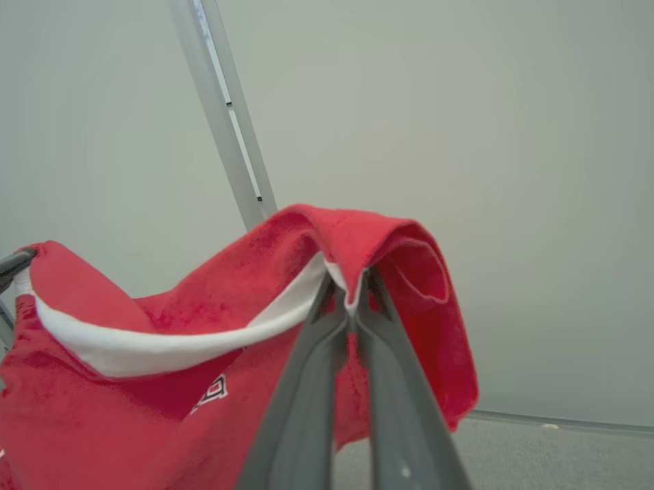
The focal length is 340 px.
So how far is point (110, 242) from point (129, 42), in centimetres? Approx. 47.2 centimetres
Of the two, point (129, 42) and point (110, 242), which one is farther back? Point (110, 242)
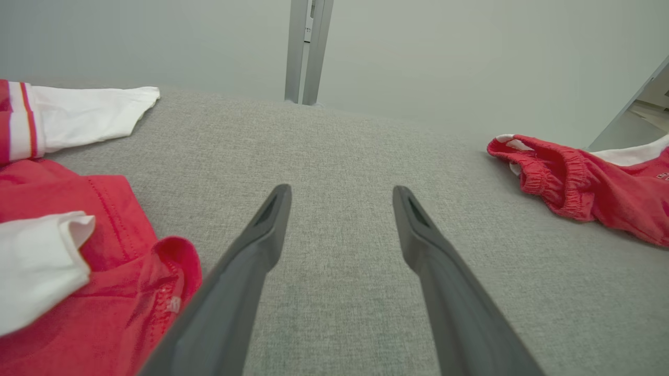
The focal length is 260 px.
So how far is point (273, 119) from point (66, 199), in centimetres? Approx. 19.5 centimetres
Of the two, point (273, 119) and point (368, 82), which one is farther back? Point (368, 82)
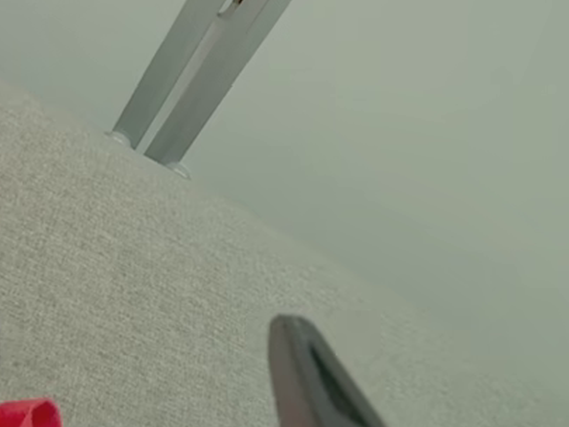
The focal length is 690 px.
So how far is point (58, 221) from point (195, 217), in centimetres? Approx. 10.2 centimetres
Of the two, point (474, 330) and point (510, 61), which one is farther back? Point (474, 330)
